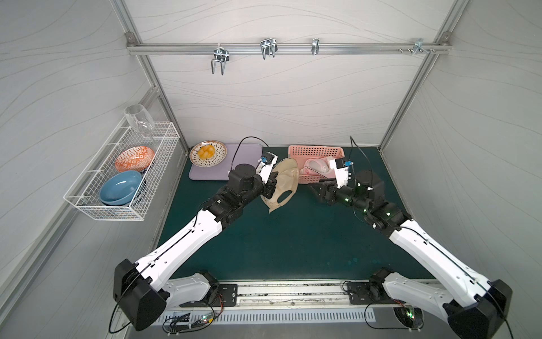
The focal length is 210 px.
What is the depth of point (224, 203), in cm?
54.5
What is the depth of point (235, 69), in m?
0.891
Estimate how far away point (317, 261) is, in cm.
82.8
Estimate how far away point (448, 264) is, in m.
0.436
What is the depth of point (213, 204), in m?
0.529
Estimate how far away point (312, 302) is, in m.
0.741
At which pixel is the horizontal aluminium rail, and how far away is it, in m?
(206, 49), 0.794 m
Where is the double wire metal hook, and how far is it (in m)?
(221, 54), 0.794 m
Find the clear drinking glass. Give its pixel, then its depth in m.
(143, 123), 0.698 m
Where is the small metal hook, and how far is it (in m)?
(314, 50), 0.794 m
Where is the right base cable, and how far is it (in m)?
(365, 310), 0.689 m
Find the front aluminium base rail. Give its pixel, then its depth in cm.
(321, 296), 76.2 cm
